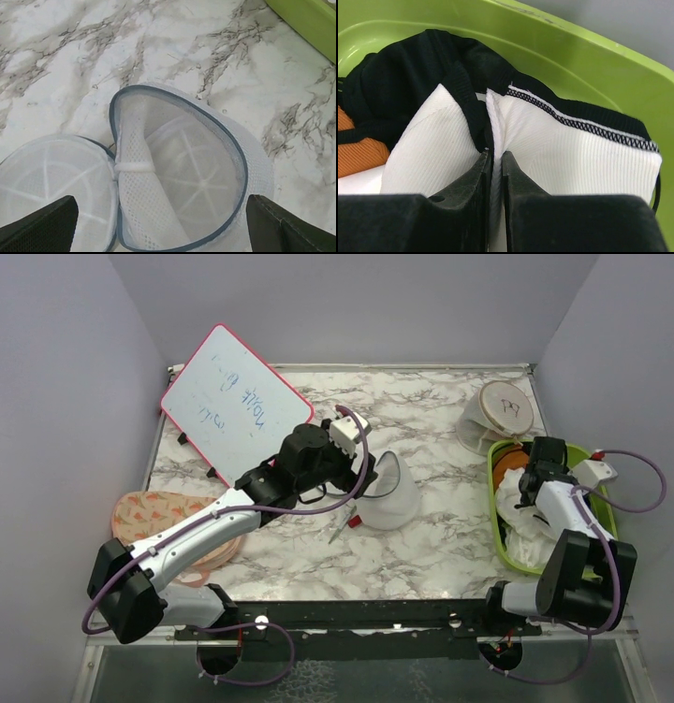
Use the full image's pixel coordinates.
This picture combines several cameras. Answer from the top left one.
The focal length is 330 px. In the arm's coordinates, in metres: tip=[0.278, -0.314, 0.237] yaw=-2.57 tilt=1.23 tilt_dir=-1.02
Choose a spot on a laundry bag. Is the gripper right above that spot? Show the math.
Laundry bag: at (185, 164)
Spot straight below the gripper: (156, 242)
Offset right in the picture ≈ 0.034 m
Offset up in the picture ≈ 0.096 m
Picture right, in the arm's axes = (cos(yaw), sin(yaw)) = (cos(-2.57), sin(-2.57)) = (-0.841, -0.541)
Picture up, in the arm's axes = (-sin(yaw), cos(yaw)) = (0.541, -0.841)
Move = offset right × picture right + offset up × picture up = 0.034 × (-0.841, -0.541) + 0.096 × (0.541, -0.841) = (0.023, -0.099) m
Target = tip + move = (0.278, -0.314) + (0.023, -0.099) = (0.301, -0.413) m
Distance to move = √(0.023² + (-0.099)²) = 0.102 m
Lined up (within 0.02 m)? 0.102 ≥ 0.02, so no
